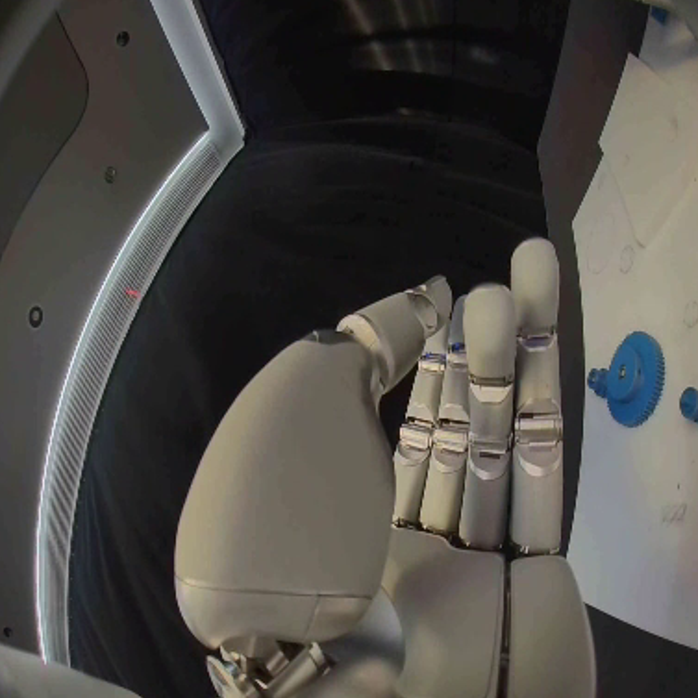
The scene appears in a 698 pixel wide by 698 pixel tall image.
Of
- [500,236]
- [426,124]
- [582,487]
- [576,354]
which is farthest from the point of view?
[426,124]

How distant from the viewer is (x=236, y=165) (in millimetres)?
1334

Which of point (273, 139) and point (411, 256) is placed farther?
point (273, 139)

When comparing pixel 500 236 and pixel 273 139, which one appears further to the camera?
pixel 273 139

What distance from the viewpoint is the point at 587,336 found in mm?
184

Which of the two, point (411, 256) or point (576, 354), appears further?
point (411, 256)

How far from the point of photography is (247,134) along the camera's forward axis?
4.570 ft

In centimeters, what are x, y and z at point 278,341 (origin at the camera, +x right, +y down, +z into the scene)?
(-23.3, -2.2, 82.1)

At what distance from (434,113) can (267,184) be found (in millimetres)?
878

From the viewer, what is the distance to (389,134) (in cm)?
111.6

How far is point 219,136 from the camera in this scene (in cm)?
128.8

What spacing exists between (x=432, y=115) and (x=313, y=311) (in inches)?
40.03

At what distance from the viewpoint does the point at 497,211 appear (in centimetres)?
86.0

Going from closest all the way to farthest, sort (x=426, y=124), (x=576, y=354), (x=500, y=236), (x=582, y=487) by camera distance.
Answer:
(x=582, y=487)
(x=576, y=354)
(x=500, y=236)
(x=426, y=124)

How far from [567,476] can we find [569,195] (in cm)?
30.9

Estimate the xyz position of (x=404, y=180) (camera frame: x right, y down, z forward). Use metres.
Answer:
(0.227, -0.585, 0.987)

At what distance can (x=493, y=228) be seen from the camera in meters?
0.835

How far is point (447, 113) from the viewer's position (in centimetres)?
100.1

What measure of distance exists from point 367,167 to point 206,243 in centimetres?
81.5

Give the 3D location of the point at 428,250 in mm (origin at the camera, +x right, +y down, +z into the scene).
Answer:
(275, -282, 842)

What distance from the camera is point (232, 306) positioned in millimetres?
922

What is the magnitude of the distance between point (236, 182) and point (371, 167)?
764 millimetres
